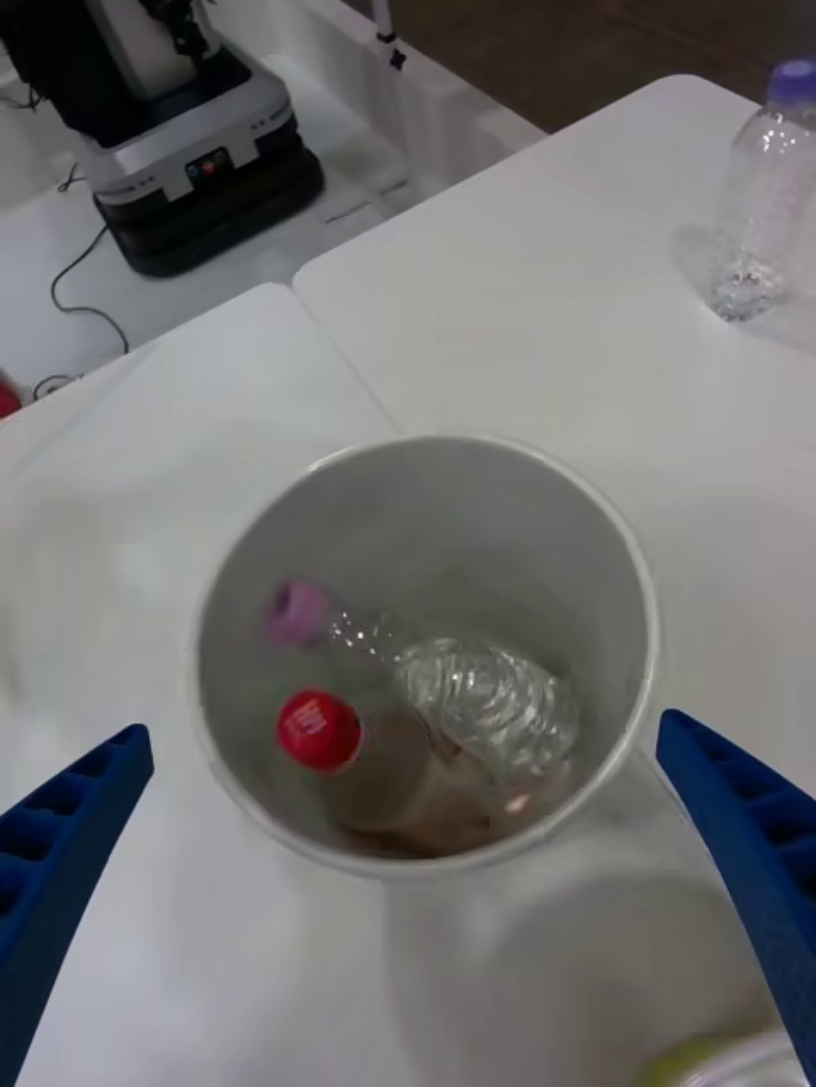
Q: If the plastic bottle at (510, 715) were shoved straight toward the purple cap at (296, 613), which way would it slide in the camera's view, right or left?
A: left
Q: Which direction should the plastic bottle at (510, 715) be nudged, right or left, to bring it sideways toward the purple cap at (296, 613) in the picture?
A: left
